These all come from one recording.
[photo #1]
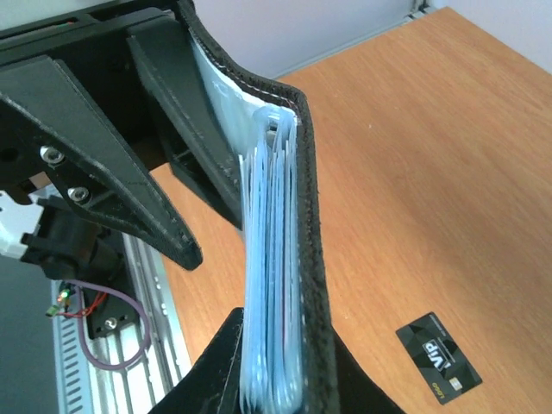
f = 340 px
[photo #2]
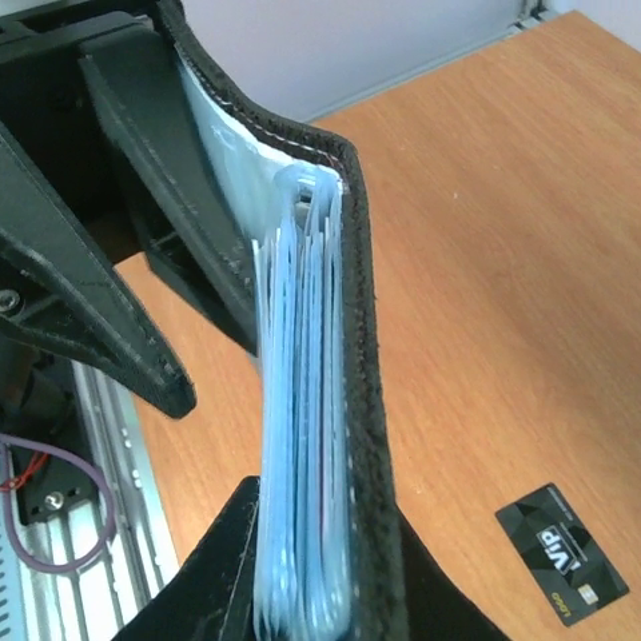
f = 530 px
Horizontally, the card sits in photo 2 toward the right.
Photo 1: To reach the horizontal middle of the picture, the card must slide left.
